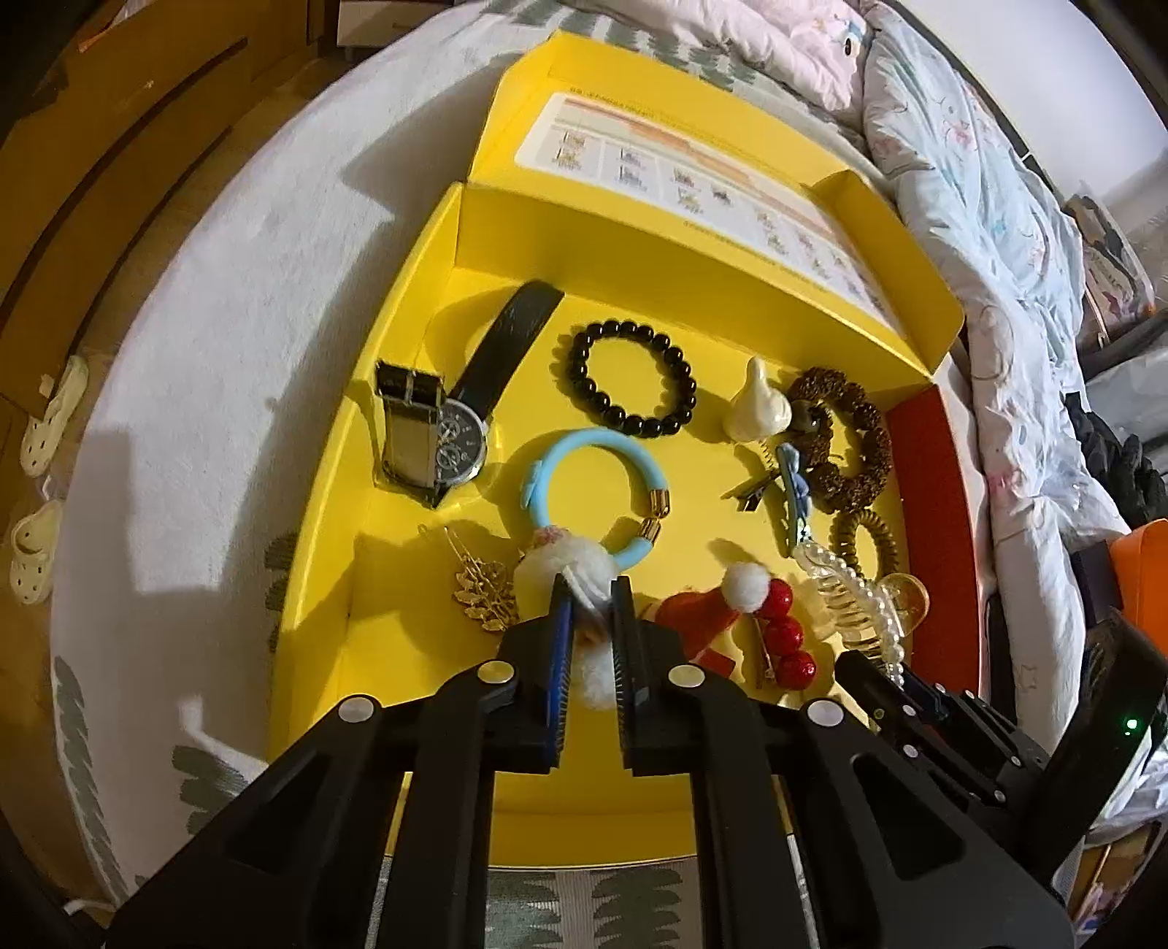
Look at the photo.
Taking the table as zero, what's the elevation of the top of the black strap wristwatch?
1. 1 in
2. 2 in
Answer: 2
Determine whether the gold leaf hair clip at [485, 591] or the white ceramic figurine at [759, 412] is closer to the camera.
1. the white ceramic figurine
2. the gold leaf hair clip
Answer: 2
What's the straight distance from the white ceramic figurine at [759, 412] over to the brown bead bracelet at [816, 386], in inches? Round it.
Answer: 3 in.
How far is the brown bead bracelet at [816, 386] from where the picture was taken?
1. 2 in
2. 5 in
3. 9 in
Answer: 3
